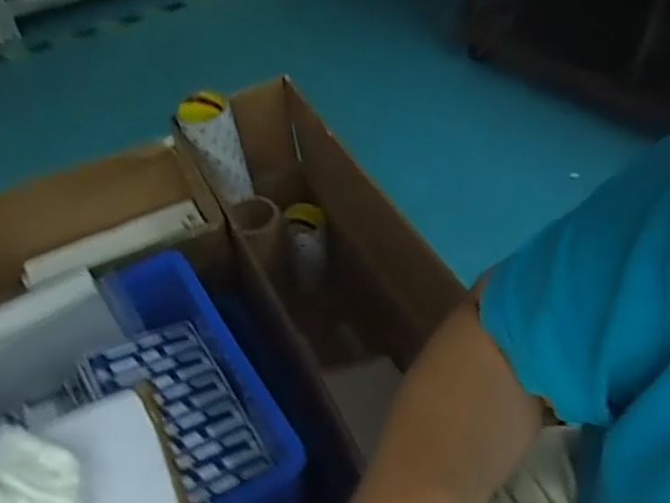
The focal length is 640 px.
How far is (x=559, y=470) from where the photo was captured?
45.9cm

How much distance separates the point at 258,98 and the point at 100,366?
552 mm

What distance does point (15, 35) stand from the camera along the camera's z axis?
6.771 feet

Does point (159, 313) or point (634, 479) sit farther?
point (159, 313)

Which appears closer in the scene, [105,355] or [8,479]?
[8,479]

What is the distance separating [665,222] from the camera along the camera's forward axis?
0.24m

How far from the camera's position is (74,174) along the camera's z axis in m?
0.97

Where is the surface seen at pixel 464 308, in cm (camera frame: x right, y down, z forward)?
(7.6, 3.3, 38.7)

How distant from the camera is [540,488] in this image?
1.480ft

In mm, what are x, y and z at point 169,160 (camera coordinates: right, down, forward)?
(-271, -148, 1032)

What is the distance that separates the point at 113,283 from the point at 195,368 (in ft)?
0.48

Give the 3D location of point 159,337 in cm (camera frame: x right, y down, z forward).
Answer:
(-23.0, 11.1, 82.7)

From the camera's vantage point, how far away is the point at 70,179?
97.0 centimetres

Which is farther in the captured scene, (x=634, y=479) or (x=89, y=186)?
(x=89, y=186)

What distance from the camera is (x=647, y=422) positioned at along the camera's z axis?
283mm

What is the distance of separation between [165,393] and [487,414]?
528 millimetres

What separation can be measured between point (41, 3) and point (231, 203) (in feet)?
4.63

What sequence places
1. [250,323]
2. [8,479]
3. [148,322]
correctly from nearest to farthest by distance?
[8,479], [148,322], [250,323]

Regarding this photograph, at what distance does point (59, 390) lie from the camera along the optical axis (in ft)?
2.61

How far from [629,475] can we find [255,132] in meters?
0.97

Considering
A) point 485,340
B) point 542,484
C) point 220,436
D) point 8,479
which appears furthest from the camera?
point 220,436

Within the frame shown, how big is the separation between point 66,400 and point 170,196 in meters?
0.40

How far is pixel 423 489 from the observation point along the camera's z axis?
0.971 feet
